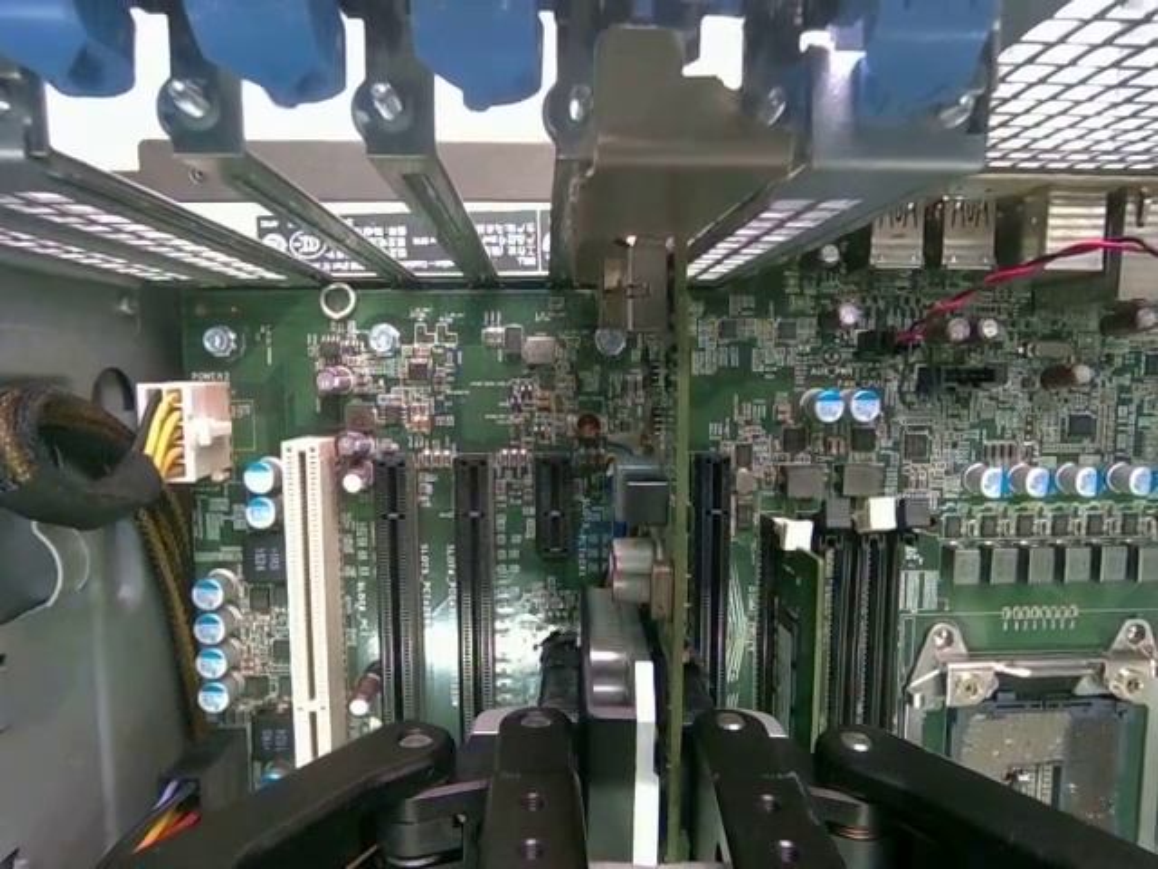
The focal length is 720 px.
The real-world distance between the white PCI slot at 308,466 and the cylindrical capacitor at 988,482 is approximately 173 millimetres.
